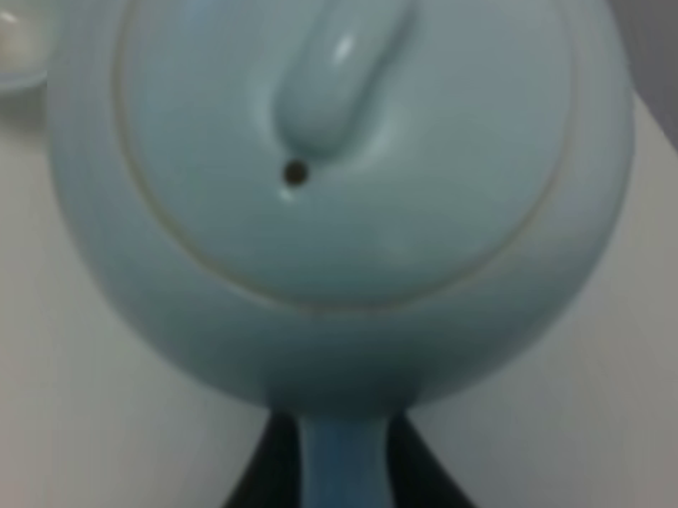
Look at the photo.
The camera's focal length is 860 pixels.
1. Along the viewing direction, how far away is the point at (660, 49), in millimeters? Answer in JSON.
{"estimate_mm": 376}
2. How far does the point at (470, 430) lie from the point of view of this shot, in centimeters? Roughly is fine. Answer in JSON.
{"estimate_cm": 27}
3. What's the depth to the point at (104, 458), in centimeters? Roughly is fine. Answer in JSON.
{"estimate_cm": 24}
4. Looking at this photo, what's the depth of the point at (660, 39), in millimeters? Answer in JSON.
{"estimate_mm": 374}
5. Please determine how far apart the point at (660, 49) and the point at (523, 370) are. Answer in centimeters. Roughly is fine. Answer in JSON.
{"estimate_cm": 17}
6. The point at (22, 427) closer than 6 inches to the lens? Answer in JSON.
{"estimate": false}
